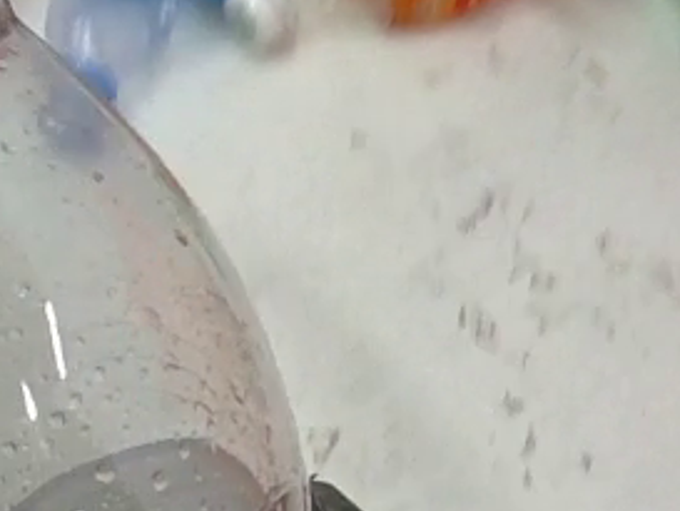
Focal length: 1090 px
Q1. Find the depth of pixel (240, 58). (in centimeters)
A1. About 50.3 cm

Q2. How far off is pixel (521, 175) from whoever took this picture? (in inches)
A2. About 18.7 in

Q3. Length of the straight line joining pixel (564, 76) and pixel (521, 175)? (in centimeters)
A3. About 5.8 cm

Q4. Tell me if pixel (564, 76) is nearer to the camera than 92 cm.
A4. Yep

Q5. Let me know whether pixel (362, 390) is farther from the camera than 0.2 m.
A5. Yep

